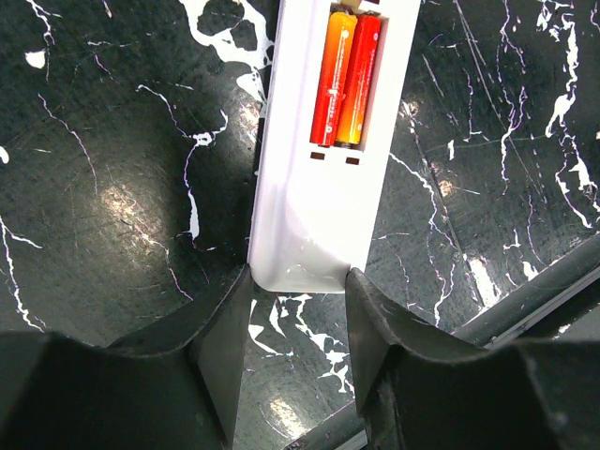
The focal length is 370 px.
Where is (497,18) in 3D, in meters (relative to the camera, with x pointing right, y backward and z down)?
(0.084, -0.155, -0.090)

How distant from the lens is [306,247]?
14.3cm

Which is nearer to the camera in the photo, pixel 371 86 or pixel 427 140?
pixel 371 86

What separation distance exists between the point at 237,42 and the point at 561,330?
23.2 cm

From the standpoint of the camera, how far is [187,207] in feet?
0.469

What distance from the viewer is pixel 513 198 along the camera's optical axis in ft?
0.596

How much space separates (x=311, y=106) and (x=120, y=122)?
0.224ft

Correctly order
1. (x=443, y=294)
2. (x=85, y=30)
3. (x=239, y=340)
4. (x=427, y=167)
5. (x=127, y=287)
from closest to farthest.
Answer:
(x=239, y=340)
(x=85, y=30)
(x=127, y=287)
(x=427, y=167)
(x=443, y=294)

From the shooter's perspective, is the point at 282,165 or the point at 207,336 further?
the point at 282,165

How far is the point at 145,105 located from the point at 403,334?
0.115 metres

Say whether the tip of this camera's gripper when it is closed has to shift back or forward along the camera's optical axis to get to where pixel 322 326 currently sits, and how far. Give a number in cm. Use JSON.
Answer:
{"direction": "forward", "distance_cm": 2.3}

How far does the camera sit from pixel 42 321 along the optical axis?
0.140 m

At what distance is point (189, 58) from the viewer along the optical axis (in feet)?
0.426

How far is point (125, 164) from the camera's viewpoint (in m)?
0.133

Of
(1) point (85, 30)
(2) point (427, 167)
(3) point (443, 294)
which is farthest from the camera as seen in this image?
(3) point (443, 294)

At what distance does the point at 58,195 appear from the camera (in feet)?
0.428

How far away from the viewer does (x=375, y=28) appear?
123mm

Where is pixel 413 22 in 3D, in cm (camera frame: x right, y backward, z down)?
(3.9, -12.6, -7.2)

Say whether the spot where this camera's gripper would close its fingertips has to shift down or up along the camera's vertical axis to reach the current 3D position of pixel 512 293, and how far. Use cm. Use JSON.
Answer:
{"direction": "down", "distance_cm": 2.0}

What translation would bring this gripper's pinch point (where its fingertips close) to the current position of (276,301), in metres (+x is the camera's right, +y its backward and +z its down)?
(-0.009, -0.013, 0.013)

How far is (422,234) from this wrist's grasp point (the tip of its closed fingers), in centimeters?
6.6

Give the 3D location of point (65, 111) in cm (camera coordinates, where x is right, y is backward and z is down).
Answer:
(-8.1, -12.4, -4.0)

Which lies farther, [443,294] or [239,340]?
[443,294]

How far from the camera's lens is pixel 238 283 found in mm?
120

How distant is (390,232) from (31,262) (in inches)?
5.73

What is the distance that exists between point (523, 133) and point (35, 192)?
20.9 cm

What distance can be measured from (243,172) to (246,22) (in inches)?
2.14
